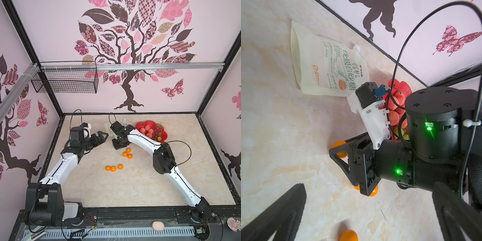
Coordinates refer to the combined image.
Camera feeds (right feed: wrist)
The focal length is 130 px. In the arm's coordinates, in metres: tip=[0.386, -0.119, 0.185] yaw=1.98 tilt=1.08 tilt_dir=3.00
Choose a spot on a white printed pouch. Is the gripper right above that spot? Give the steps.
White printed pouch: at (327, 66)
Going straight down, the gripper lands at: (289, 182)
Error right in the image ≈ 0.029 m
Error up in the image ≈ 0.212 m
Image right, in the arm's axes = (cos(yaw), sin(yaw)) = (cos(1.98), sin(1.98)) = (-0.398, 0.917)
Image up, in the arm's axes = (-sin(yaw), cos(yaw)) = (-0.917, -0.398)
Move = error right * image right + error up * image up = 0.029 * (-0.398, 0.917) + 0.212 * (-0.917, -0.398) = (-0.206, -0.058) m
Target = tip + move = (0.386, -0.119) + (-0.206, -0.058) = (0.180, -0.177) m
Distance to move = sqrt((-0.206)^2 + (-0.058)^2) = 0.214 m
Lined up (within 0.02 m)? 0.214 >= 0.02, so no
